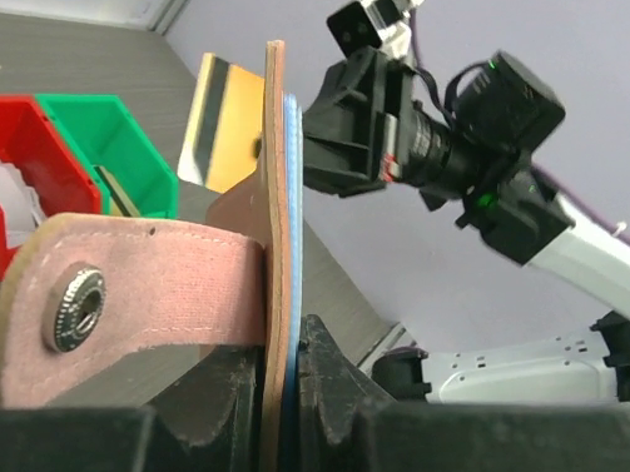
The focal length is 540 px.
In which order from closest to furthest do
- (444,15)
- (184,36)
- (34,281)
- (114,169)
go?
(34,281)
(114,169)
(444,15)
(184,36)

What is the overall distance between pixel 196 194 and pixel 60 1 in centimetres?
37.7

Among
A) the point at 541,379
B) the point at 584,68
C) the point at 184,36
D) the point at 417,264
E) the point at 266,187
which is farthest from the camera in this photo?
the point at 184,36

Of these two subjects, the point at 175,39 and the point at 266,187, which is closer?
the point at 266,187

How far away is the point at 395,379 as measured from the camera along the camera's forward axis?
628 millimetres

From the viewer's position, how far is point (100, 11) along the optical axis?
35.84 inches

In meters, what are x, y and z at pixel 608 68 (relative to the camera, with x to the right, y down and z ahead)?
(0.392, -0.225, 0.753)

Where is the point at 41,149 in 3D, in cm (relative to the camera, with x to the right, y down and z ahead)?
(-29.4, -9.3, 56.7)

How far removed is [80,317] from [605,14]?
842 mm

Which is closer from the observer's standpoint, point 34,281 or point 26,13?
point 34,281

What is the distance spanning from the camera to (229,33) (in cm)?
99.1

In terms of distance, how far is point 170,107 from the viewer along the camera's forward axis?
902 millimetres

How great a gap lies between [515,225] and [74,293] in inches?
16.48

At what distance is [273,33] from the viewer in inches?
37.65

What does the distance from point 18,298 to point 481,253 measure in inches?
33.90

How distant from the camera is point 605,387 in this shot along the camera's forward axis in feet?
1.797

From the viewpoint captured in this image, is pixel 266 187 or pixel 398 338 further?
pixel 398 338

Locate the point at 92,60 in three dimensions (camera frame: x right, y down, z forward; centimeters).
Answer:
(-34.5, -27.0, 82.4)

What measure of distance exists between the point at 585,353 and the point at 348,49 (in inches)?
15.33

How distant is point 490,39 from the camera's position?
80.8 cm

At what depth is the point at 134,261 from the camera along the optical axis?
0.279 ft

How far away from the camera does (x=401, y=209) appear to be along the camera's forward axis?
917 mm
